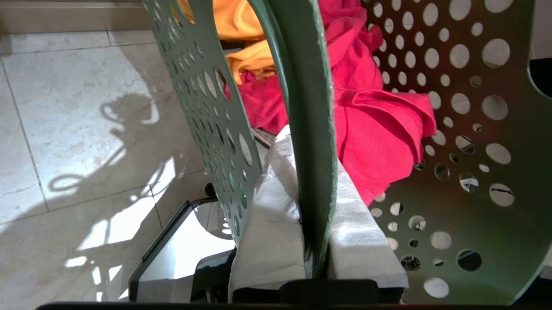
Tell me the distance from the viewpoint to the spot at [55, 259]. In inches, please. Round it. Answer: 23 inches.
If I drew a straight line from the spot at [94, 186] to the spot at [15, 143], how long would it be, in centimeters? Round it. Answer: Around 16 centimeters.
